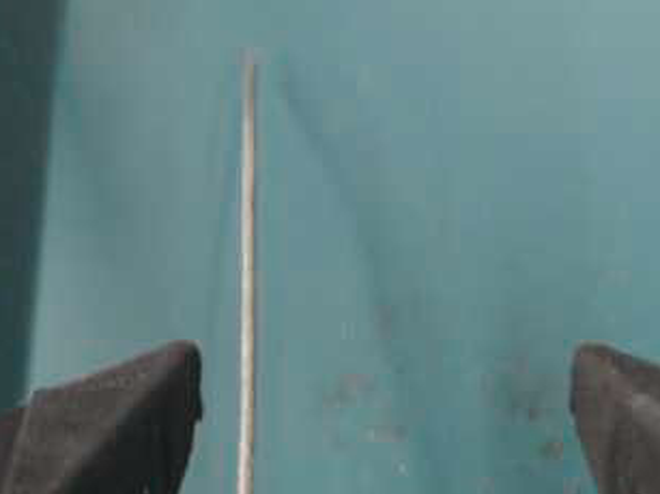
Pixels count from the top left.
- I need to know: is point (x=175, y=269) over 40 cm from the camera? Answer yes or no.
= no
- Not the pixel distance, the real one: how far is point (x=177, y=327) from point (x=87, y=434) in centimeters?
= 13.5
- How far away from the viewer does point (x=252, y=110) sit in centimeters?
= 25.5
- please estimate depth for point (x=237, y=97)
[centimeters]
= 25.8
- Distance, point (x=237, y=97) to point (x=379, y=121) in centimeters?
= 2.6
